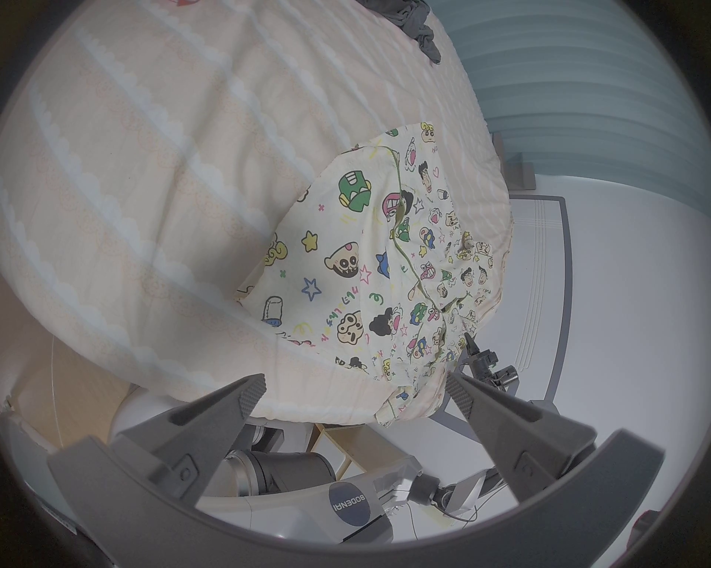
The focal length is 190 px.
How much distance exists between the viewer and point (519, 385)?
1.915 feet

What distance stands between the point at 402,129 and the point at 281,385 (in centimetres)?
41.5

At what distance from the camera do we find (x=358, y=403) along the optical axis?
311 mm

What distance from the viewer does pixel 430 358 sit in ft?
1.384

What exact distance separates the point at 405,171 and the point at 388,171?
102mm

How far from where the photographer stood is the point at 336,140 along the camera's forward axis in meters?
0.192

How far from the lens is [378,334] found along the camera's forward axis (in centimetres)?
29.0

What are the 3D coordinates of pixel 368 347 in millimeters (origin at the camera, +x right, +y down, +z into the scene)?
(23, 99, 286)

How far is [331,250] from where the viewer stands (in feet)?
0.706

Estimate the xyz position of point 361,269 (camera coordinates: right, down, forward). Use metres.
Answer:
(0.010, -0.019, 0.248)

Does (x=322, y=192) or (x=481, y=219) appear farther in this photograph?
(x=481, y=219)

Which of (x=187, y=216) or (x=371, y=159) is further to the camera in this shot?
(x=371, y=159)

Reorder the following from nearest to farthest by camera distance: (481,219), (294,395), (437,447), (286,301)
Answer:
(286,301) → (294,395) → (481,219) → (437,447)

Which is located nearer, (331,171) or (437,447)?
(331,171)

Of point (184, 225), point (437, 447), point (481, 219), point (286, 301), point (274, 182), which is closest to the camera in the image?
point (184, 225)

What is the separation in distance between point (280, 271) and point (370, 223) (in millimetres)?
127

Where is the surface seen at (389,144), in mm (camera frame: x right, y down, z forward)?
(52, -205, 242)

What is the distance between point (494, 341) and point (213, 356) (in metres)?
0.996

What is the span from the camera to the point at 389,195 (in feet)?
0.736

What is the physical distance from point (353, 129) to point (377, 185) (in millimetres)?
83

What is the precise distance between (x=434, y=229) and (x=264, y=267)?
0.336 meters

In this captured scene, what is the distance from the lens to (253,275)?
0.532 feet

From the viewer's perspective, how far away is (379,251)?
0.251 metres
